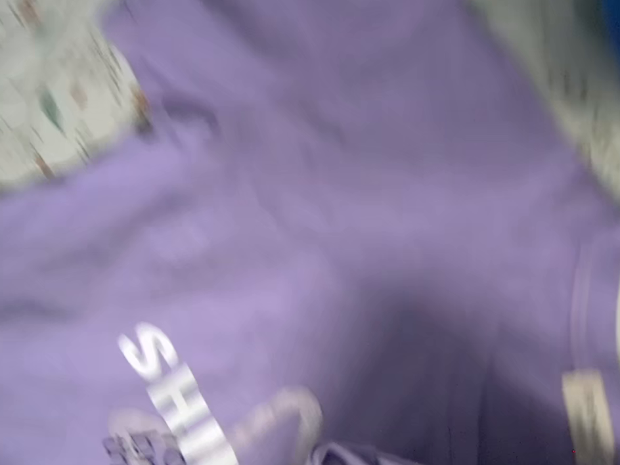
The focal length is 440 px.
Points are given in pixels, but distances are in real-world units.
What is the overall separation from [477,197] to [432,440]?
0.12 meters

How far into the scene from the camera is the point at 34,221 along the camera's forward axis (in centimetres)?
31.5

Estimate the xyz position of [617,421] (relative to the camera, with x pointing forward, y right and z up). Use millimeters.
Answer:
(188, 143, -82)

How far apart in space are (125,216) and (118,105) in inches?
2.57

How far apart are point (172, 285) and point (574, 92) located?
0.778 feet

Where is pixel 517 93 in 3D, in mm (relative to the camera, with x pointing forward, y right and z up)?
(213, 101, 62)

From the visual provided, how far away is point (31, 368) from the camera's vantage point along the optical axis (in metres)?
0.31

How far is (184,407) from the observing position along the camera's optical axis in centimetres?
26.8

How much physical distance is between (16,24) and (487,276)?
343 millimetres

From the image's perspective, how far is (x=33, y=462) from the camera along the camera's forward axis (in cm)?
30.7

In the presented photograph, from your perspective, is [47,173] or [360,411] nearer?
[360,411]

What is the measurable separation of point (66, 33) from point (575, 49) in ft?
0.99

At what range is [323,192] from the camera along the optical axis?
0.801ft

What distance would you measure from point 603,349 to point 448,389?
0.242 feet

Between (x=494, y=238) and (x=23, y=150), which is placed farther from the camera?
(x=23, y=150)

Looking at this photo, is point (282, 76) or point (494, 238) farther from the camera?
point (282, 76)

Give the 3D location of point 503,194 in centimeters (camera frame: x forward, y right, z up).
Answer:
(21.2, 9.5, 1.7)

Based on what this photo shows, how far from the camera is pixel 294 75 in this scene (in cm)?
25.3

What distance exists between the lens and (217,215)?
267mm

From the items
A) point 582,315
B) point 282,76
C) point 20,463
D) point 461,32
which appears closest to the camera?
point 582,315

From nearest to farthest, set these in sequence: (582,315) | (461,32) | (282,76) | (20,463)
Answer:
(582,315) → (461,32) → (282,76) → (20,463)

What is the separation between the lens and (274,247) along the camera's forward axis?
0.25 meters

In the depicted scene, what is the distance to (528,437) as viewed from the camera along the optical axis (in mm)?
201
